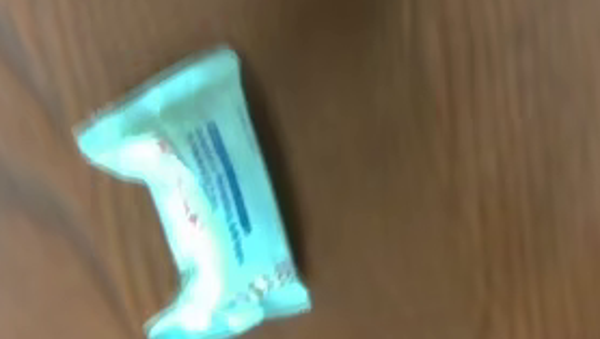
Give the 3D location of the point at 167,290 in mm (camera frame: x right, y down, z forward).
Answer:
(-64, 57, 337)

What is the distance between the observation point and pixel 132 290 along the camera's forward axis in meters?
0.330

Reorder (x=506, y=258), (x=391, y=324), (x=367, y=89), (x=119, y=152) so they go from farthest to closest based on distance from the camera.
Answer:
(x=506, y=258) > (x=391, y=324) > (x=367, y=89) > (x=119, y=152)

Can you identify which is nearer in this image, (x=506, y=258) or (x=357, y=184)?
(x=357, y=184)

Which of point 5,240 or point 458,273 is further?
point 458,273

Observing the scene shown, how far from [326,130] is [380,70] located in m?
0.043

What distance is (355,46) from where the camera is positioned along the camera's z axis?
1.172 feet

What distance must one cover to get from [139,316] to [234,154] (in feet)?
0.315

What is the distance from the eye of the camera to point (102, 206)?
0.316 meters

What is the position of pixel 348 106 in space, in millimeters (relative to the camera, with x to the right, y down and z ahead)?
(24, -32, 362)

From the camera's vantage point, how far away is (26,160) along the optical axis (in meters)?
0.297

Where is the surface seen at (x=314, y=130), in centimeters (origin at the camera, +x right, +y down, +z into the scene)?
(0.6, -2.0, 35.5)

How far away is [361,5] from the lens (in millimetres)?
354

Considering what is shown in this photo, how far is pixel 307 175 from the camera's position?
0.359 metres

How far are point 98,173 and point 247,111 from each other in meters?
0.077

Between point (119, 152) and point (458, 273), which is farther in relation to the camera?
point (458, 273)

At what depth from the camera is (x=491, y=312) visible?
16.85 inches

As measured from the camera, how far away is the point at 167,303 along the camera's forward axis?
1.111 ft

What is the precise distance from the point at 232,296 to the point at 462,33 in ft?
0.630

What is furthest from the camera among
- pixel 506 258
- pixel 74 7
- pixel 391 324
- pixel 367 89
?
pixel 506 258

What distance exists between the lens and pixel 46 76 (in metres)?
0.294

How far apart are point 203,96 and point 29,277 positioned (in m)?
0.112

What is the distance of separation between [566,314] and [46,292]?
0.311 meters
